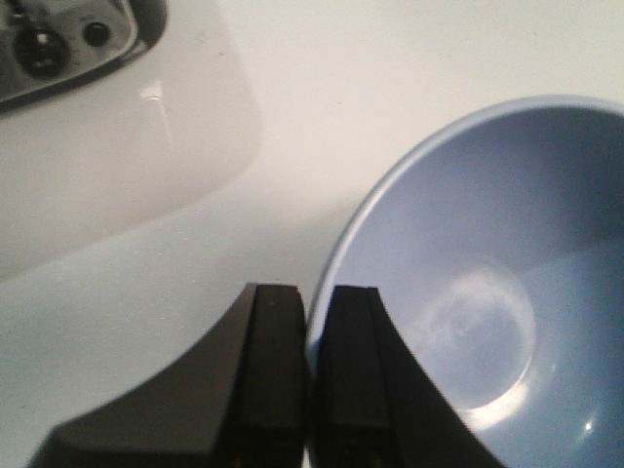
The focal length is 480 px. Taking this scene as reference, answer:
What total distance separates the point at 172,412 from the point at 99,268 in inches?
9.35

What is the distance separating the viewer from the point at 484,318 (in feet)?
0.532

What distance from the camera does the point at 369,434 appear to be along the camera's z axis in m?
0.073

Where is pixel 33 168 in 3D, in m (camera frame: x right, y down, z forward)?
(-0.169, -0.027, 0.293)

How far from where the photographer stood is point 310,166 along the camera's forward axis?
0.316 metres

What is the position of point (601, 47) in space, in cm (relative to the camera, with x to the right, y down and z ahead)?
(22.3, -12.8, 37.2)

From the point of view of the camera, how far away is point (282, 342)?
9.5 cm

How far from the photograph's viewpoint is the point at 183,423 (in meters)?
0.067

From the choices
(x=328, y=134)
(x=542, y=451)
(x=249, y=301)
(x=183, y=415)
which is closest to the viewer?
(x=183, y=415)

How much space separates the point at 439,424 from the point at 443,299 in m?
0.089

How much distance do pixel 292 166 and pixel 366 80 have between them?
0.085 m

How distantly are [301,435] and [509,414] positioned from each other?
0.116 meters

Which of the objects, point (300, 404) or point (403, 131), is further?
point (403, 131)

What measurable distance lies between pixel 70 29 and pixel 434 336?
0.244m

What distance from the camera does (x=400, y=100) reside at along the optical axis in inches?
13.29

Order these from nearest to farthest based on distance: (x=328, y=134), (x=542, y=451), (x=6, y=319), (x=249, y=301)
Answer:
1. (x=249, y=301)
2. (x=542, y=451)
3. (x=6, y=319)
4. (x=328, y=134)

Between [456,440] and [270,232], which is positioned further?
[270,232]

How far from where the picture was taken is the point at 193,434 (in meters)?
0.064

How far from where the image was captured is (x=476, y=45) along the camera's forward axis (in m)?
0.358

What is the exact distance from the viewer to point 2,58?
0.257m

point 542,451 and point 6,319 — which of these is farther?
point 6,319

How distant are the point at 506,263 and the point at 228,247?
177 mm

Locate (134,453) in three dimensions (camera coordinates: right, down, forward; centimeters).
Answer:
(-2.2, 3.0, 6.0)
